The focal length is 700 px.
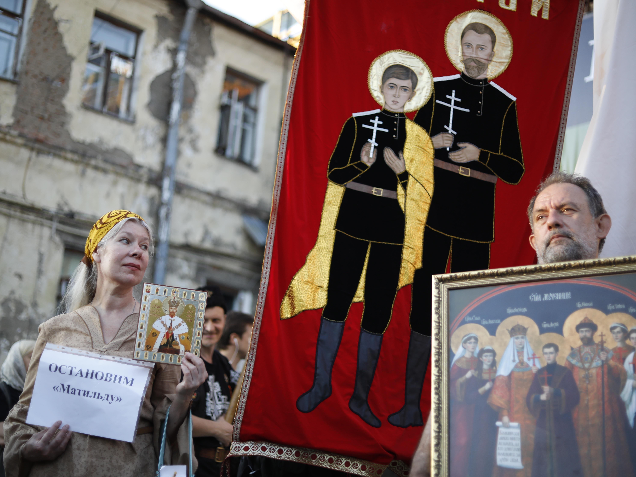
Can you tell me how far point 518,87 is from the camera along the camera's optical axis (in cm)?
408

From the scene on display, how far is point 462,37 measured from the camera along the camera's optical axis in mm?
4046

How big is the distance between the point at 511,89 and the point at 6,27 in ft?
30.2

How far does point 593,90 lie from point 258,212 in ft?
32.1

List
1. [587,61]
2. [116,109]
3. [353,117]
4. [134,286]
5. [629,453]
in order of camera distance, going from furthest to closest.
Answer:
[116,109]
[587,61]
[353,117]
[134,286]
[629,453]

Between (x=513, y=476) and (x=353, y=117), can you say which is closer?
(x=513, y=476)

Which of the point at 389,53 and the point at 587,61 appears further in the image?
the point at 587,61

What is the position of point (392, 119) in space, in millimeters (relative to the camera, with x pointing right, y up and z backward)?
(403, 645, -3816)

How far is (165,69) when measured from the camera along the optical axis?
1245 centimetres

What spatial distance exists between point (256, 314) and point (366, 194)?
2.85 feet

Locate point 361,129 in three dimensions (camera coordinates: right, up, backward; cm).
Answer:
(23, 58, -375)

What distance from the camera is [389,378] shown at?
349 centimetres

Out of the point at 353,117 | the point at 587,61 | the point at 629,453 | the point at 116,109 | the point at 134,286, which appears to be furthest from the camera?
the point at 116,109

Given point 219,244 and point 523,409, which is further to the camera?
point 219,244

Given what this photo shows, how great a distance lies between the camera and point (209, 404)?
4525 mm

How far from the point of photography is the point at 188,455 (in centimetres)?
267

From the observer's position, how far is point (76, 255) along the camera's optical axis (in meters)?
11.1

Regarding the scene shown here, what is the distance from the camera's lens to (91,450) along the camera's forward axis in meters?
2.56

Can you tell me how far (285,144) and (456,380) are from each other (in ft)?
5.83

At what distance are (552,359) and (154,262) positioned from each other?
10.2 meters

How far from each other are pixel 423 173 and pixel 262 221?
983cm

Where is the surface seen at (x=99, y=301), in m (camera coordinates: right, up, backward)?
(-0.90, -0.26, -2.91)

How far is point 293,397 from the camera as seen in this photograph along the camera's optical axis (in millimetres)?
3312
